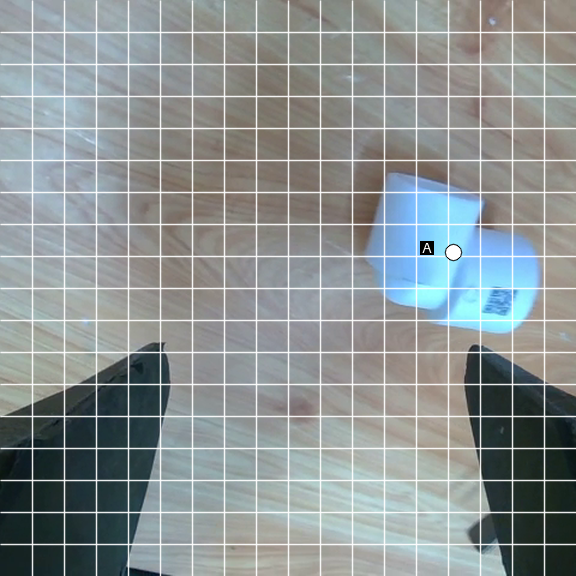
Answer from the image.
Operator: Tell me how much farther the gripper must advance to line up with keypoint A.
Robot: I'd say 3.7 centimetres.
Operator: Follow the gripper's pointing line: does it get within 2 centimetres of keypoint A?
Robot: no
